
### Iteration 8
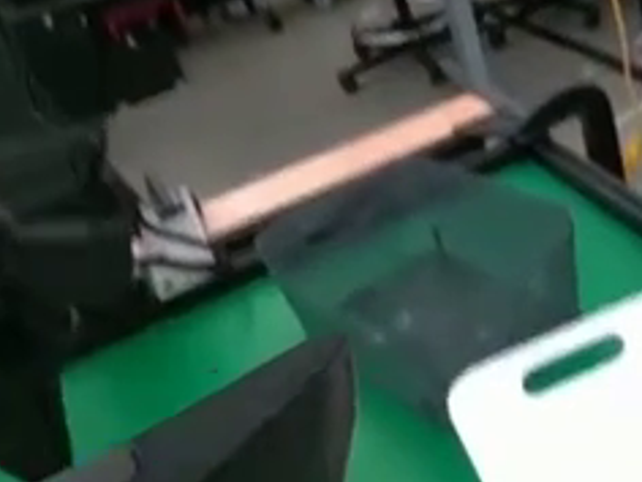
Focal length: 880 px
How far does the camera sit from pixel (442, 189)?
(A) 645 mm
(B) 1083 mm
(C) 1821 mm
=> (A)

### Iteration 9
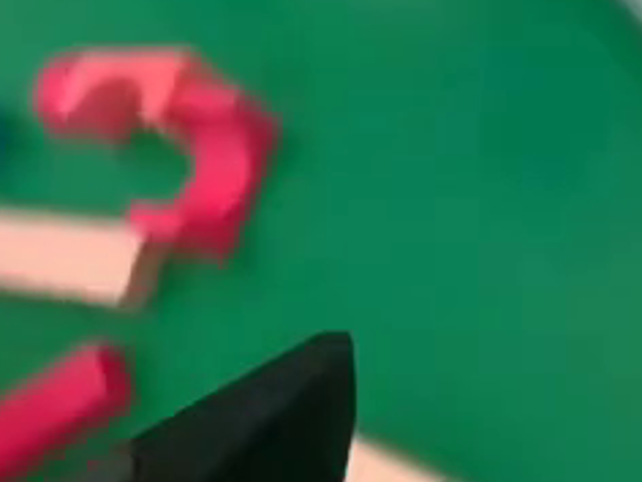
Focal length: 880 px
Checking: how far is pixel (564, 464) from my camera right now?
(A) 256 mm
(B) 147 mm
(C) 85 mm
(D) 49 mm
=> (A)
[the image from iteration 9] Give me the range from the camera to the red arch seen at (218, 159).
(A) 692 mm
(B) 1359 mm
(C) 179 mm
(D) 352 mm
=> (D)

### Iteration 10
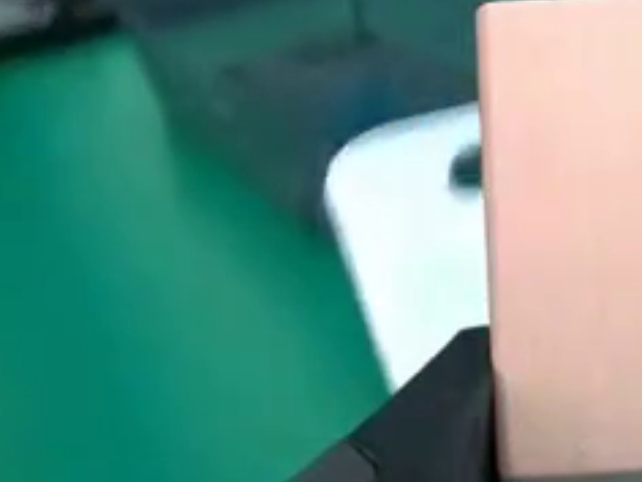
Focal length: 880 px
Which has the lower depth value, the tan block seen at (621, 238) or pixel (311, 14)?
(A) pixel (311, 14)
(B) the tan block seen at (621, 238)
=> (B)

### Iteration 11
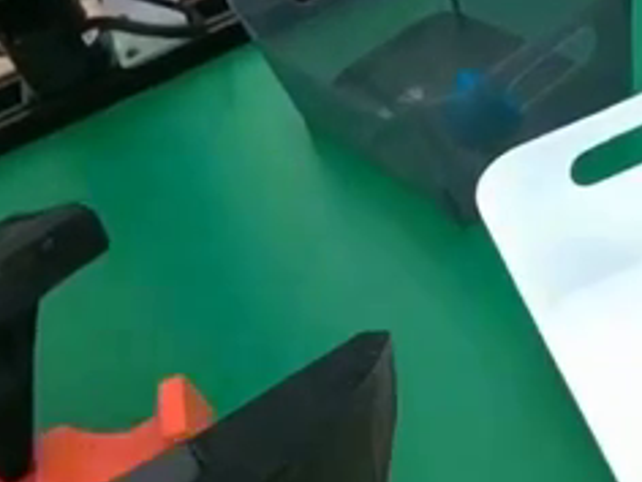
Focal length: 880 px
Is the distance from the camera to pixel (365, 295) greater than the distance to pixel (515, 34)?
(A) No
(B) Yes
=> (A)
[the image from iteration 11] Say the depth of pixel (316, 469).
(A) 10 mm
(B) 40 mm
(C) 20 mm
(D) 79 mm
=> (D)
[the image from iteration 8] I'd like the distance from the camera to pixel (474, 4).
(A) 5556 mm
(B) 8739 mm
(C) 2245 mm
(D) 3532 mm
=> (D)
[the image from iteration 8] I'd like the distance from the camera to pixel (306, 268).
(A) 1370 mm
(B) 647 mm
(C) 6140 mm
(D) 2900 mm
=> (B)
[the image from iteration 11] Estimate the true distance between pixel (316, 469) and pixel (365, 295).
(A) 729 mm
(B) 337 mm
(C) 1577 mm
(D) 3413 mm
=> (B)
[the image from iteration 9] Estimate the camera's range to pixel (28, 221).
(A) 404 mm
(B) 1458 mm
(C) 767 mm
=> (A)
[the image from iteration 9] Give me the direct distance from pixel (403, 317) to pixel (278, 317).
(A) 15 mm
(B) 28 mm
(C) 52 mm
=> (C)
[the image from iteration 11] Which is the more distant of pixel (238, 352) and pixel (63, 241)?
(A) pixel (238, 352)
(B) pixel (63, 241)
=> (A)
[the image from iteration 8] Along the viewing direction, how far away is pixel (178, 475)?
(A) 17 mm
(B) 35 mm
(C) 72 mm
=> (C)
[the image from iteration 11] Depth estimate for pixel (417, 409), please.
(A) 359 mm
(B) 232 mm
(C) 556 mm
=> (A)
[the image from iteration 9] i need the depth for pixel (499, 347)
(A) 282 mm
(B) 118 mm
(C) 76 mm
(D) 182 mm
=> (A)
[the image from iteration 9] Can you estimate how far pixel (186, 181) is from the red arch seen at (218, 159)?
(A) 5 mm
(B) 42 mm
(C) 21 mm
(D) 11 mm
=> (B)
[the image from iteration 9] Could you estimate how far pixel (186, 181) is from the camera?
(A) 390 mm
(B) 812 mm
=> (A)
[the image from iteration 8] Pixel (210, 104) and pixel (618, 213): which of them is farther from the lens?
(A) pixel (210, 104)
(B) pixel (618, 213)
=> (A)
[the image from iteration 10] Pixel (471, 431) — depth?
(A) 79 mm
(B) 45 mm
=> (A)
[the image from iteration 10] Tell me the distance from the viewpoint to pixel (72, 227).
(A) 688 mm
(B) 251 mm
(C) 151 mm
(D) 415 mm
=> (D)
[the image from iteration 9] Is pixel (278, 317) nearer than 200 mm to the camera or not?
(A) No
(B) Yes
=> (A)
